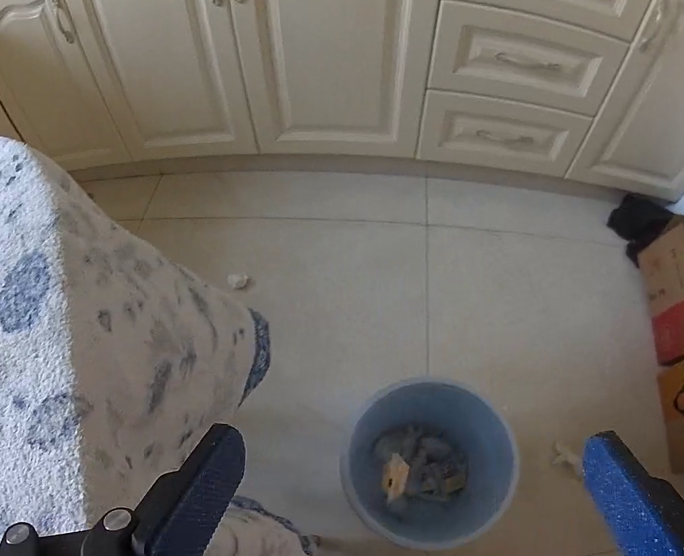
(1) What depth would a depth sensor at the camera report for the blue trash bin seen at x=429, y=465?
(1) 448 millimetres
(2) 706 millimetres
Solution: 2
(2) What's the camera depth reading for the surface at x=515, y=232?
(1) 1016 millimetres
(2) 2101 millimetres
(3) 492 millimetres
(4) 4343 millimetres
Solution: 1
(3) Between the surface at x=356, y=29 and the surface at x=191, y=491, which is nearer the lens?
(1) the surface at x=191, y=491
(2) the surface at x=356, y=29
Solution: 1
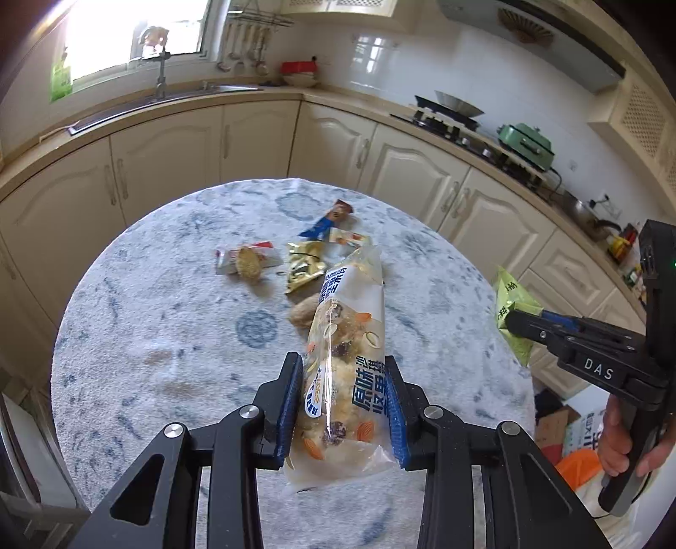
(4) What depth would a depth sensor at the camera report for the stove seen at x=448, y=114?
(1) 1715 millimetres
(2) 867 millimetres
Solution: 2
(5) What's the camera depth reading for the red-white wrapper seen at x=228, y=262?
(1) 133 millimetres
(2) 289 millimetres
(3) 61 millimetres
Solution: 2
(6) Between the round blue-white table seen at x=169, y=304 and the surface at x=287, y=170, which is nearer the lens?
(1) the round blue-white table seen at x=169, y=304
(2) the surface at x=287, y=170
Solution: 1
